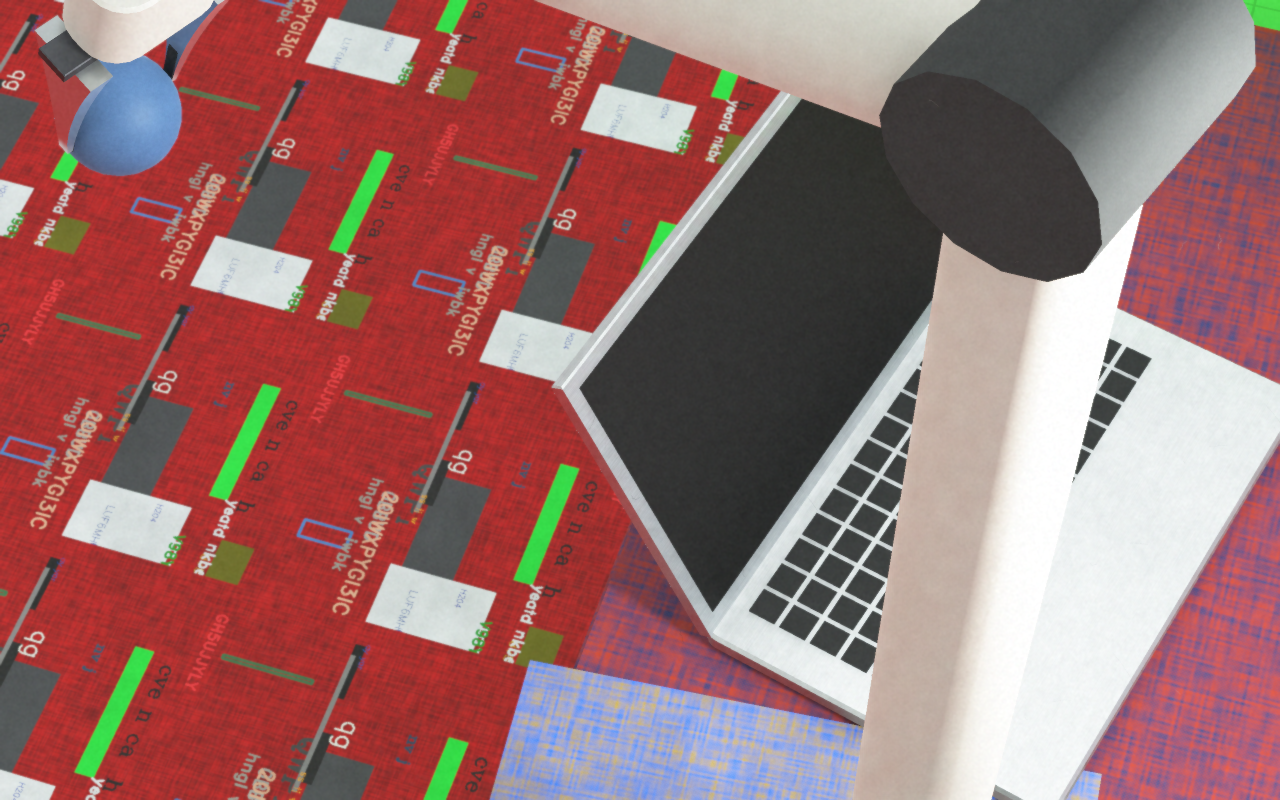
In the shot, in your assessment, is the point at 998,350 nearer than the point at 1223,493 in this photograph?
Yes

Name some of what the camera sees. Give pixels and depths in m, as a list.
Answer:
- ball [130, 120]: 1.274 m

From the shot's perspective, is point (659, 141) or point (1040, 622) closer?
point (1040, 622)

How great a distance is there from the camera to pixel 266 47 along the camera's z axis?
285.7 centimetres

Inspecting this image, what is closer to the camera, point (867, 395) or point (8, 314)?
point (867, 395)

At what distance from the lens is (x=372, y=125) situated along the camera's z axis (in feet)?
9.183

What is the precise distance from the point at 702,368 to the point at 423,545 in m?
1.048

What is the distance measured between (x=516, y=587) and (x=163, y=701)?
0.317 m

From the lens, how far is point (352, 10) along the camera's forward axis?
2.883 meters

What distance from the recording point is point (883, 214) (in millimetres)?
1617

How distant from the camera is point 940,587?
104.5cm

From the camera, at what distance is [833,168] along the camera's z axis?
1578 millimetres

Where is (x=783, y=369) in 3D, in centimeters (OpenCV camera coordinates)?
(7.8, -1.7, 156.7)

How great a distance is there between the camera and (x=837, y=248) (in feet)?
5.215

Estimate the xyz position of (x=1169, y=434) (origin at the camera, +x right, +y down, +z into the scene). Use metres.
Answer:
(0.297, 0.019, 1.618)

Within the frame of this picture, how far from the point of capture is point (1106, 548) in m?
1.576

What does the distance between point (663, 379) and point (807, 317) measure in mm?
121

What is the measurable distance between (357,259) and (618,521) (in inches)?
15.05
